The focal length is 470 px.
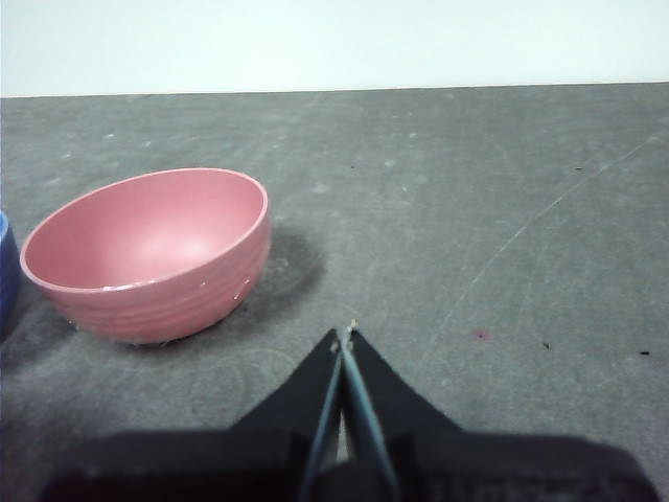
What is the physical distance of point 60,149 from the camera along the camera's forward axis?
63.9 cm

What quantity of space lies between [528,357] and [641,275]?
0.383ft

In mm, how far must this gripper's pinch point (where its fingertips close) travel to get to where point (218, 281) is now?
151

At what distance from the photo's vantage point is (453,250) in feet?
1.21

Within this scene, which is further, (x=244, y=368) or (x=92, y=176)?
(x=92, y=176)

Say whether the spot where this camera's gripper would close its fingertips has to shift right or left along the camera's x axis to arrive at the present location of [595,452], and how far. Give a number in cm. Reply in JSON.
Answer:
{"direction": "right", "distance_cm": 3.0}

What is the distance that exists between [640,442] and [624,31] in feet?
2.06

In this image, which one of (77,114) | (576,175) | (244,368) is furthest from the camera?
(77,114)

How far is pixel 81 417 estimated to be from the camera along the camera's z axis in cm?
26.6

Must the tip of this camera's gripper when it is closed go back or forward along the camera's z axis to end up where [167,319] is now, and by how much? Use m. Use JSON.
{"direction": "forward", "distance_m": 0.128}

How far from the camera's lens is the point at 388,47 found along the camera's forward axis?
2.369 ft

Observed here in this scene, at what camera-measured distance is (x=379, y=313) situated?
31.6 centimetres

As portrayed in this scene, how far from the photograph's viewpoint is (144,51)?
31.61 inches

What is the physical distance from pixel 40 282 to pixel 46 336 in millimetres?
98

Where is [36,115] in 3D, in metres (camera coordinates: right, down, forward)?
(-0.509, -0.222, 0.784)

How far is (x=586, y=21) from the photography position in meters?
0.65

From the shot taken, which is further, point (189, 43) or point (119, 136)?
point (189, 43)

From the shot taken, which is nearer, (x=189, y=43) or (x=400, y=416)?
(x=400, y=416)

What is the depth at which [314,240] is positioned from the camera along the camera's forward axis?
0.40 m

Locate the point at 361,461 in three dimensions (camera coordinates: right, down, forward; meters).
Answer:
(0.004, 0.043, 0.095)

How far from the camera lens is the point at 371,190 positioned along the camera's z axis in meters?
0.47

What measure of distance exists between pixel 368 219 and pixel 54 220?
0.24 metres

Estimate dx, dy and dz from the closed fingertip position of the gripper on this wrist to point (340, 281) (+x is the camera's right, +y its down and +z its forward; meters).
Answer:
(-0.002, -0.002, 0.215)

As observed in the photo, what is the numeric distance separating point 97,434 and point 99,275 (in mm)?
121

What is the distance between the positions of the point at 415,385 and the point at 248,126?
1.625 feet

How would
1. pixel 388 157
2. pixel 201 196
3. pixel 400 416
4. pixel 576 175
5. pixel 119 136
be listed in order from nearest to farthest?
pixel 400 416 < pixel 201 196 < pixel 576 175 < pixel 388 157 < pixel 119 136

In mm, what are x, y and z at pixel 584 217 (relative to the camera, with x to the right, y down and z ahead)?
(199, -27, 390)
